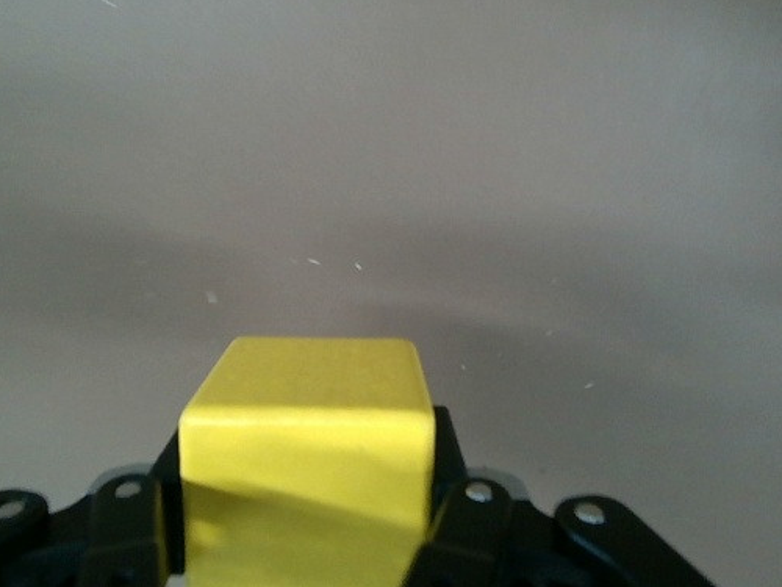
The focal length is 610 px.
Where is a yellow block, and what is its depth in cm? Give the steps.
Position in the image: (305, 434)
Edges: (180, 464), (432, 464)
Apparent span = 432 − 180 = 252 px
Actual span ≈ 4.9 cm
Depth = focal length × actual span / apparent span = 610 × 4.9 / 252 = 11.9 cm
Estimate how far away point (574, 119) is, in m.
0.274
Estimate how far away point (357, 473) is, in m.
0.116
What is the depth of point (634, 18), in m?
0.264
